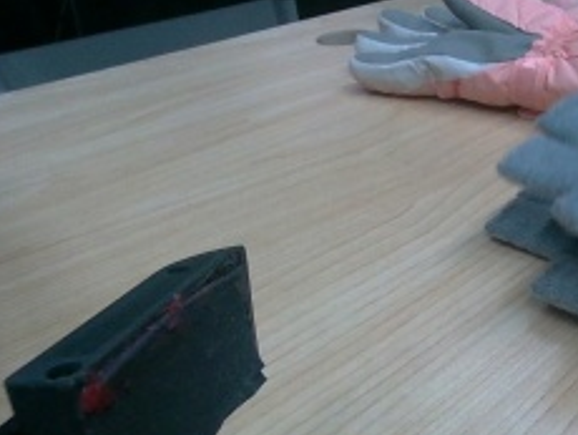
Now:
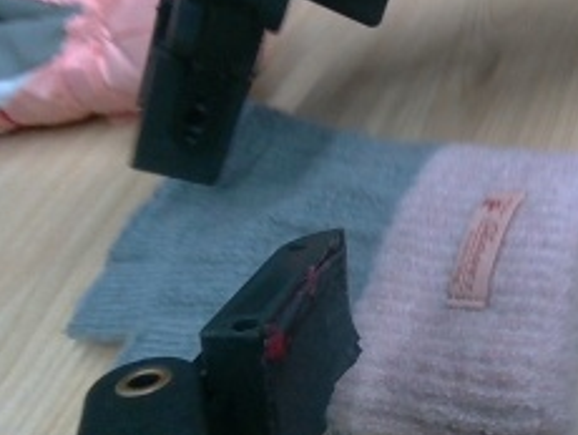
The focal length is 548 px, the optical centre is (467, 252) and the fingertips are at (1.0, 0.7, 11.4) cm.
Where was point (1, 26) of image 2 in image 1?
[482, 32]
